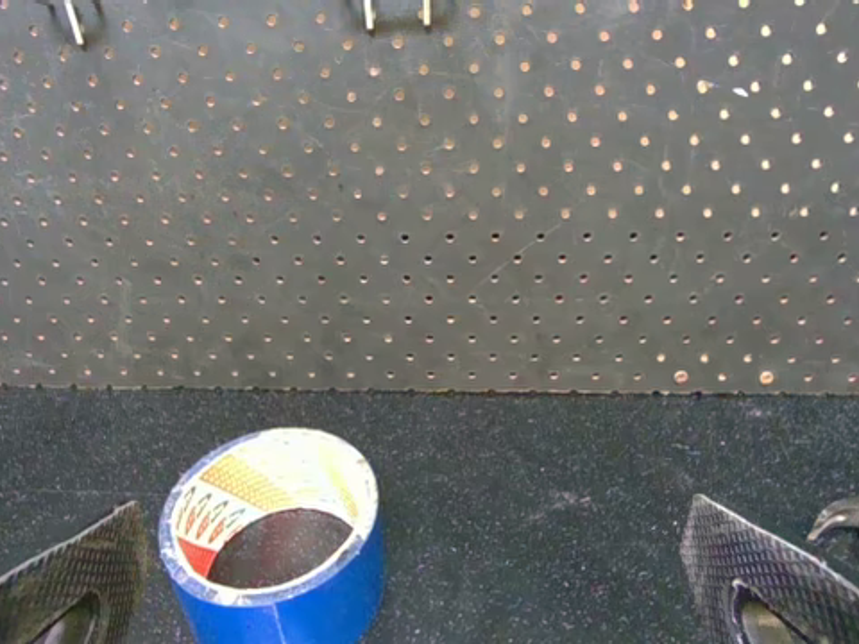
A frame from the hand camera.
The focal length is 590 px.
1. With x increasing rightward, is the step dx from the pegboard @ [630, 195] to the image centre positive?
No
2. If you swept your gaze across the photo from one side edge to the other, which edge, left or right, should you start from to reach the pegboard @ [630, 195] as late as possible?
Left
